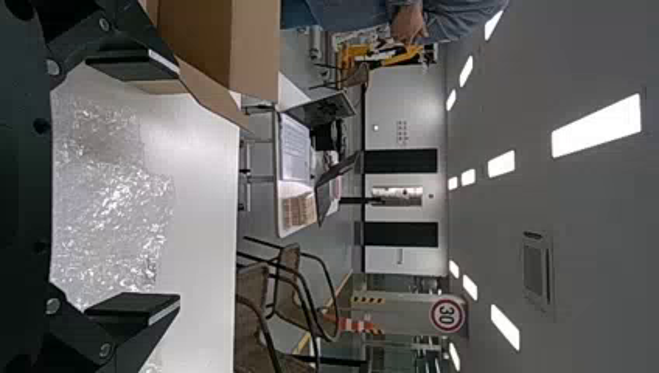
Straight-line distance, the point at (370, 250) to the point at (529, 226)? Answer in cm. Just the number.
626.3

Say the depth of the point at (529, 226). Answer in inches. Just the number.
161.1

